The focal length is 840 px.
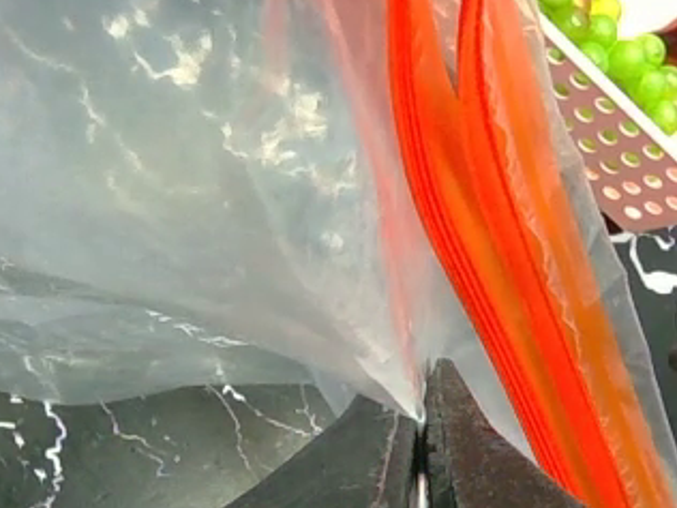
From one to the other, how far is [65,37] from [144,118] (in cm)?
4.4

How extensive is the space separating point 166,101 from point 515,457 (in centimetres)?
28.9

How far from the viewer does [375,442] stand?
98 mm

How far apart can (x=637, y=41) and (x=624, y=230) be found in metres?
0.092

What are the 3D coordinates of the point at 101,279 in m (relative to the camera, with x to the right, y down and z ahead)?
(-0.091, 0.010, 0.337)

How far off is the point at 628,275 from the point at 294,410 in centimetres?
18.5

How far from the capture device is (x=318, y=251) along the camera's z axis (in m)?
0.354

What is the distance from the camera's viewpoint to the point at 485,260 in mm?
129

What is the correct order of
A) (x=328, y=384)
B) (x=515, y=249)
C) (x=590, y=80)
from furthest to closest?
(x=328, y=384) > (x=590, y=80) > (x=515, y=249)

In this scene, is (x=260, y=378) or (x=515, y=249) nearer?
(x=515, y=249)

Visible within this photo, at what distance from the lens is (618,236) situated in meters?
0.413

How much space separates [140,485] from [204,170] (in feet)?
0.414

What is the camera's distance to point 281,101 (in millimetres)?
365

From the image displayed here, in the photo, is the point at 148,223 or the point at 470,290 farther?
the point at 148,223

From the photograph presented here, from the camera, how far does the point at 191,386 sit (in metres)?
0.338

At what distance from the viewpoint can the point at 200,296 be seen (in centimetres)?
34.6

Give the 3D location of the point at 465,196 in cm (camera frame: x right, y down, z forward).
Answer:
(1.9, -0.9, 12.5)

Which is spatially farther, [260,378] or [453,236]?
[260,378]

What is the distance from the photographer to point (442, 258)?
130mm

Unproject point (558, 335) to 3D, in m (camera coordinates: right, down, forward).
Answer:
(0.036, 0.013, 0.133)

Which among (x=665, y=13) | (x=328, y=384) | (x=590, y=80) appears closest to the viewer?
(x=590, y=80)

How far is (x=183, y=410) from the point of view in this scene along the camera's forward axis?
0.336 metres
